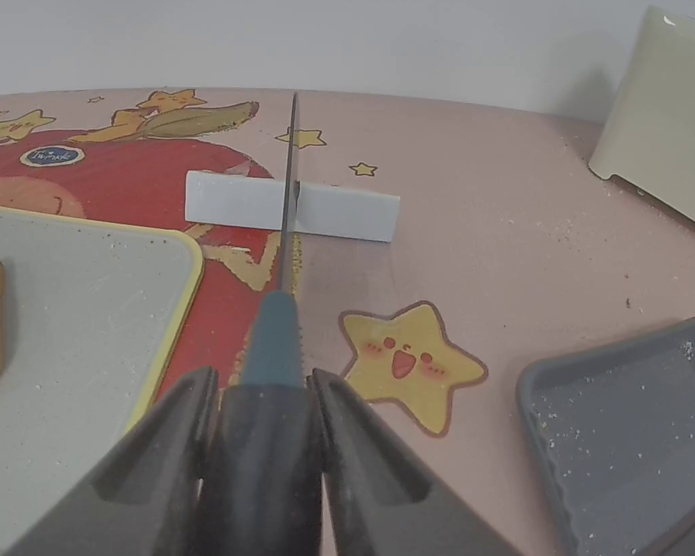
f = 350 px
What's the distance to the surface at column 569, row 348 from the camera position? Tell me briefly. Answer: It's 16.2 centimeters away.
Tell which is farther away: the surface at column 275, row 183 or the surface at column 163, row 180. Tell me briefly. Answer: That would be the surface at column 163, row 180.
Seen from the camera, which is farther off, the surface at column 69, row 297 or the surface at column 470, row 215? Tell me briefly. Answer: It would be the surface at column 470, row 215.
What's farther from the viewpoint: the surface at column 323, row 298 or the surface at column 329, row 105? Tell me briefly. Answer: The surface at column 329, row 105, by depth.
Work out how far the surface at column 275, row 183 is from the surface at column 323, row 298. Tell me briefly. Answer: Estimated: 6.5 centimeters.
